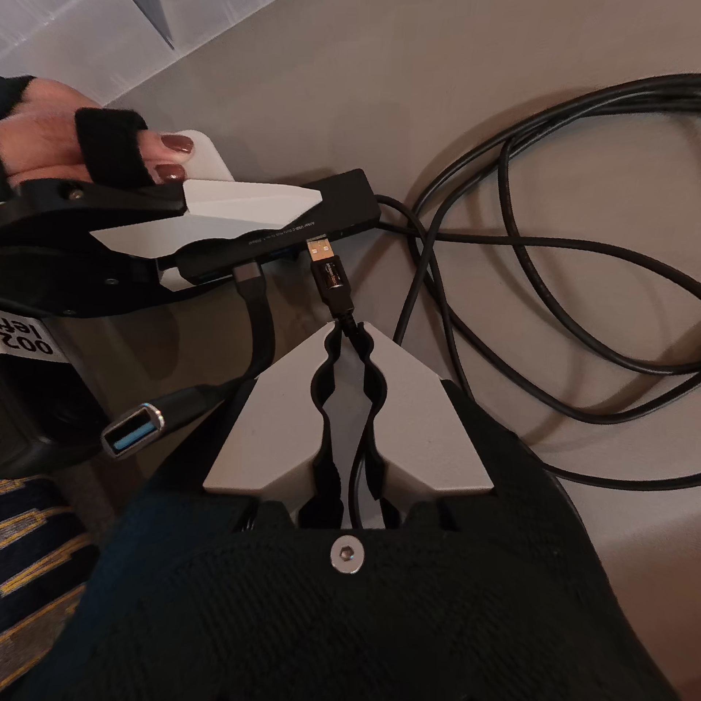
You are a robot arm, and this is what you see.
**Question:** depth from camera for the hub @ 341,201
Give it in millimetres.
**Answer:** 157 millimetres

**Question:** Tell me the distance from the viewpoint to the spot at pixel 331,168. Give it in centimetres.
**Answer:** 18.5 centimetres

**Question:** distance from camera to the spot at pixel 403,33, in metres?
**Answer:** 0.178 metres

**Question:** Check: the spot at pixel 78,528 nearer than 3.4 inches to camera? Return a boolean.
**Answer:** False

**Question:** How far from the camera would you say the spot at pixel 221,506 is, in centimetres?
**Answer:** 6.1 centimetres

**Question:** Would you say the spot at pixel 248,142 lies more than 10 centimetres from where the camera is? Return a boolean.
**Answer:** True

